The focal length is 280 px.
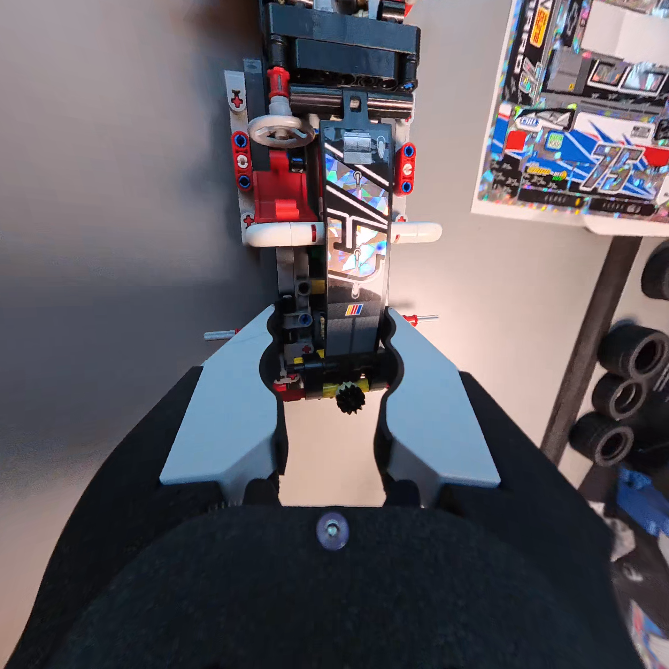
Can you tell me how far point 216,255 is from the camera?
0.494ft

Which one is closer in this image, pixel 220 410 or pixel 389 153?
pixel 220 410

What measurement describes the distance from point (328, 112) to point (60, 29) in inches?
4.68

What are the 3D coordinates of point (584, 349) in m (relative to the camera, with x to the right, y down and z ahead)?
(0.207, 0.013, 0.233)

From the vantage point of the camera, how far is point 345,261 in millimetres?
105

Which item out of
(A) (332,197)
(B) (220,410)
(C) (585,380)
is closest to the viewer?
(B) (220,410)

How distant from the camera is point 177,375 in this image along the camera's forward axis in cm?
16.3

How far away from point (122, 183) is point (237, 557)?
16.2cm

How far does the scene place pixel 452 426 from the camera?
0.073 m

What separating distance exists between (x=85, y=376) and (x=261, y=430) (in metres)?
0.142

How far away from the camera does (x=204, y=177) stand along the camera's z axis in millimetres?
140

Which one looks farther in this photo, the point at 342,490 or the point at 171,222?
the point at 342,490

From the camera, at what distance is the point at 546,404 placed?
0.791ft

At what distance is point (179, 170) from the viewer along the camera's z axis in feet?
0.448

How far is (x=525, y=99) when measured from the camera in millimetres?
163

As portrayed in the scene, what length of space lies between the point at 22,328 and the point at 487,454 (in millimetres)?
207

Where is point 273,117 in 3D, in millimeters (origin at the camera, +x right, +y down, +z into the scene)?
(-20, -73, 94)
